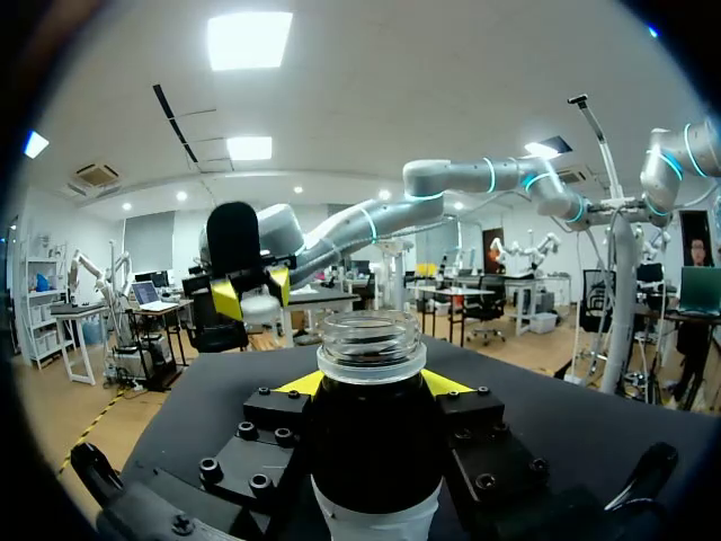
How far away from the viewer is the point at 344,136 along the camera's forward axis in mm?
2062

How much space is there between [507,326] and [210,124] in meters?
4.821

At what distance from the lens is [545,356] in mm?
2119

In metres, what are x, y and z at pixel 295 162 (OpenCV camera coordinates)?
(-0.850, -1.350, 2.456)

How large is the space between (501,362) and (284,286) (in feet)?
1.608

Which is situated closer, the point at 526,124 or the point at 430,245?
the point at 526,124

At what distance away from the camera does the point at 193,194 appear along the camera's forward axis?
247.0 cm

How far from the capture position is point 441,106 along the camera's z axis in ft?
5.211

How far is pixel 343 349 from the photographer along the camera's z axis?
0.290 ft

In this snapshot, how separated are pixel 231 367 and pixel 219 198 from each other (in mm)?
3329

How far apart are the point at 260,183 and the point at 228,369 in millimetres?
2848

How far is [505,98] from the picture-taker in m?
1.322

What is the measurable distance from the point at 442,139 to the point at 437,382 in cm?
266.4

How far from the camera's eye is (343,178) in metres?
2.891

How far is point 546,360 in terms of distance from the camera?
2.017m

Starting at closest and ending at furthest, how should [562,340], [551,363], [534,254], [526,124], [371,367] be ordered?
[371,367]
[526,124]
[551,363]
[562,340]
[534,254]

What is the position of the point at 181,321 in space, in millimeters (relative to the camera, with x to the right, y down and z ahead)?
(-2443, 560, 2385)

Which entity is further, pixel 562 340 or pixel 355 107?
pixel 562 340

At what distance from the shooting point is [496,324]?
3.773 meters

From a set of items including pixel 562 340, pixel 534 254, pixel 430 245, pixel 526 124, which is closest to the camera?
pixel 526 124

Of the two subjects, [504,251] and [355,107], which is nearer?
[355,107]

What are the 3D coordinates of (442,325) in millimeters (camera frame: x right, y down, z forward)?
(1164, 735, 3629)

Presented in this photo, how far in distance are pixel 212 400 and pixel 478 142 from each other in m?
2.914
